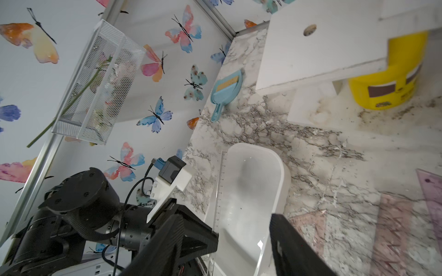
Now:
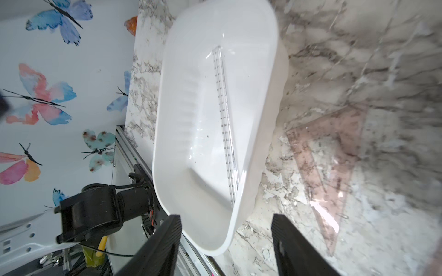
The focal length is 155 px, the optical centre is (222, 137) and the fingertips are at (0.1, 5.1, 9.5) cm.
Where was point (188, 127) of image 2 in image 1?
[227, 198]
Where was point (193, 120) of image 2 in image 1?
[231, 194]
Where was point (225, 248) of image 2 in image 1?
out of view
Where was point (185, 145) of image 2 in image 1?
[223, 210]
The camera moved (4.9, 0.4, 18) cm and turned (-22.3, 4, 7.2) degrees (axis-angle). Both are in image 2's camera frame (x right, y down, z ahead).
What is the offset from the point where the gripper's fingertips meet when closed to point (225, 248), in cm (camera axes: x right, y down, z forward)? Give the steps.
Match in image 1: out of view, so can't triangulate
Estimated depth: about 14.7 cm
Right of the camera: about 0.3 cm
Down from the camera: about 9.9 cm
From the fingertips = (right, down, depth) - fingertips = (0.3, 9.9, 14.7) - (0.1, 5.1, 9.5) = (0.2, 4.8, 5.2) cm
Between the fingers? no
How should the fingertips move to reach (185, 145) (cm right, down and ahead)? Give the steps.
Match in image 1: (223, 210)
Lens distortion: small
With the camera's turn undone = (223, 210) rotated by (22.3, -4, -7.2) degrees = (217, 145)
Parallax in x = 217 - 185 = 32 px
Pixels from centre = 217 - 222 = -5 px
Depth = (focal length * move right - pixels from centre * move ahead) / parallax = (155 * 4.9 - (-5) * 18) / 32 = (759.5 - (-90)) / 32 = 849.5 / 32 = 26.5 cm
Right of the camera = (x - centre x) * depth / focal length = (185 - 222) * 26.5 / 155 = -6.3 cm
Down from the camera = (y - centre y) * depth / focal length = (145 - 137) * 26.5 / 155 = 1.4 cm
From the fingertips = (right, down, depth) - fingertips = (-6.3, 1.4, 26.5) - (0.1, 5.1, 9.5) = (-6.4, -3.7, 17.0) cm
Between the fingers? no
